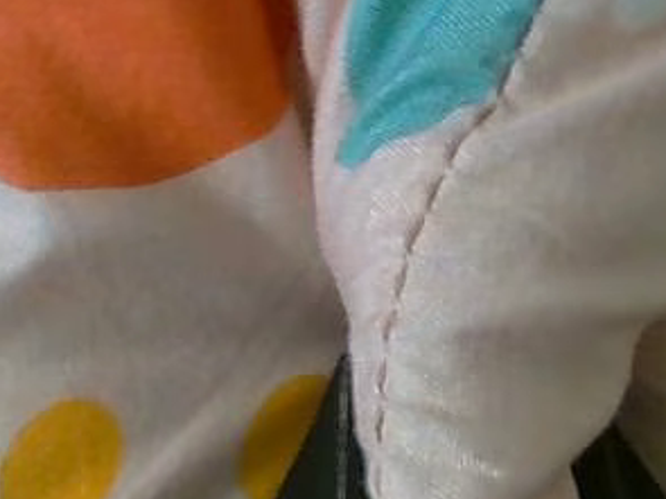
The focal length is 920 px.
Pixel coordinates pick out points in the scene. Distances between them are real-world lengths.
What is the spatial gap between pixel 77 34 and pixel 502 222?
0.180ft

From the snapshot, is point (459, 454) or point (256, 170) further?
point (256, 170)

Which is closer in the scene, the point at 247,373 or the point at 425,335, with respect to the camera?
the point at 425,335

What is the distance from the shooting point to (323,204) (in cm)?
8.3

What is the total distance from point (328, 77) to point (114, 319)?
34 millimetres

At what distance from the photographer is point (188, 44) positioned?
0.097m

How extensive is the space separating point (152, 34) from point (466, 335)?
0.052 m

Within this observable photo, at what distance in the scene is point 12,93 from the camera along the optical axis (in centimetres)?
9.7

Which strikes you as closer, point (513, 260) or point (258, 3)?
point (513, 260)

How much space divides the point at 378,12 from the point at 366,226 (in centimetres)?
1.8

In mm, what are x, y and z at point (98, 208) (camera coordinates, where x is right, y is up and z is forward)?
(-24, 4, 96)

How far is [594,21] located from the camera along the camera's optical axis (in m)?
0.065

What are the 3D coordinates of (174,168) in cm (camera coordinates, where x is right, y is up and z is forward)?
(-1.7, 0.9, 9.7)

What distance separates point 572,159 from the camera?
6.5 centimetres

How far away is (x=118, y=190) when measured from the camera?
96 mm

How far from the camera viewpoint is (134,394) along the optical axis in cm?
9.3

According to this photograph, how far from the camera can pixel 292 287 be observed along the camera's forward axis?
0.098 m

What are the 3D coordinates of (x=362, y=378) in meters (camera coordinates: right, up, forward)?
(0.002, -0.010, 0.070)

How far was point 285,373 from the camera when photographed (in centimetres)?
9.5

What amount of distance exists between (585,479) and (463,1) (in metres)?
0.037
